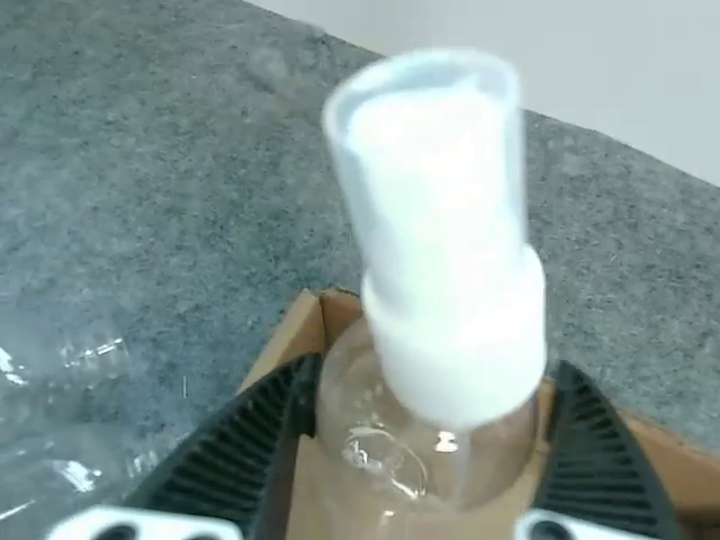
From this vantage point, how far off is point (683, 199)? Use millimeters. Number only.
244
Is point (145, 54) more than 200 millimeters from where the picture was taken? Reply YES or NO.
YES
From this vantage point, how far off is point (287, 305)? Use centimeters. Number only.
19.5
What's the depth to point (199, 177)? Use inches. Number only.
8.9
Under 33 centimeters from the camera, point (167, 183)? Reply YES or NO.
YES
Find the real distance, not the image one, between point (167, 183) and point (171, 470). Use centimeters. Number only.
16.6
